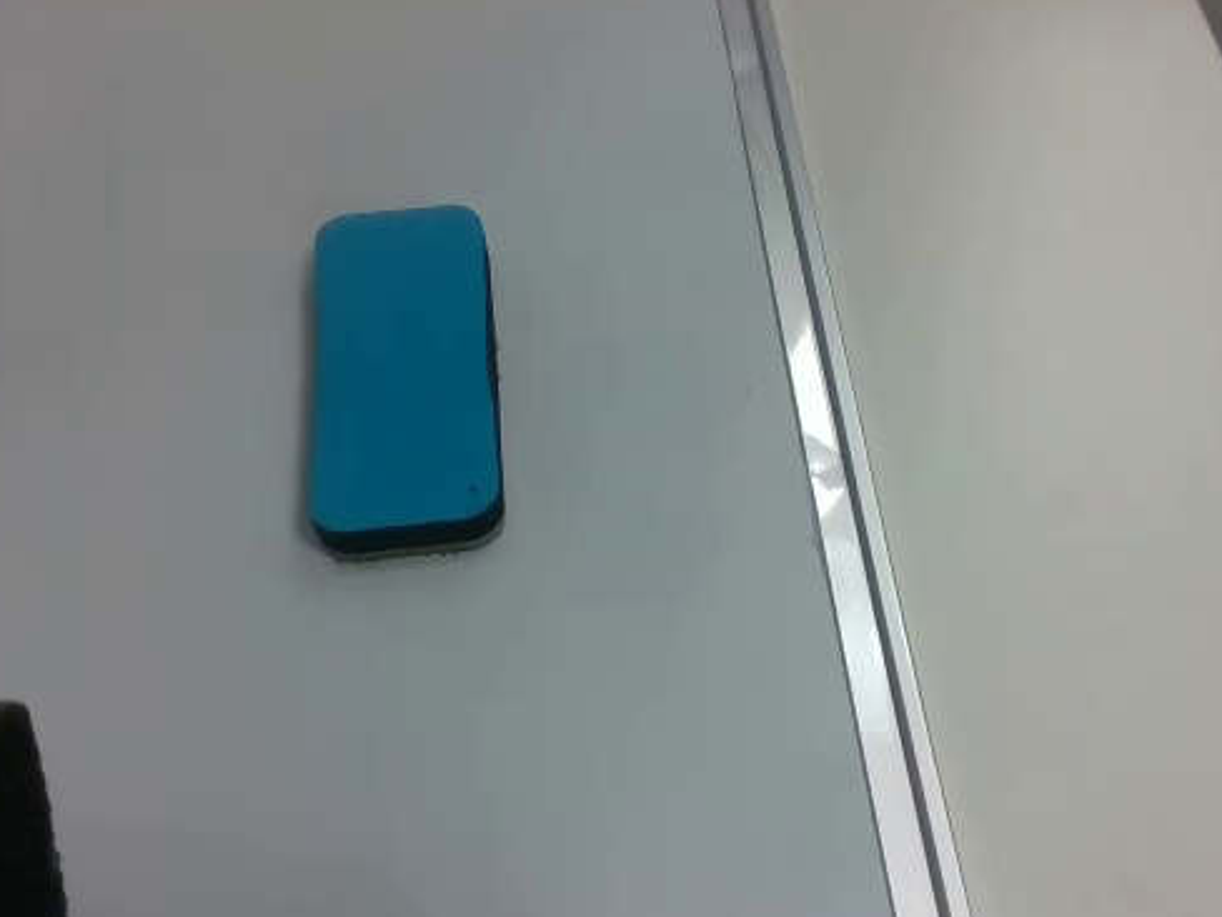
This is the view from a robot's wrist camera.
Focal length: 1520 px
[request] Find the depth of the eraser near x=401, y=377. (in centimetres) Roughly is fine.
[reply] Around 43 cm
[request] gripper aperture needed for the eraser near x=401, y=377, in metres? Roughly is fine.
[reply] Around 0.05 m
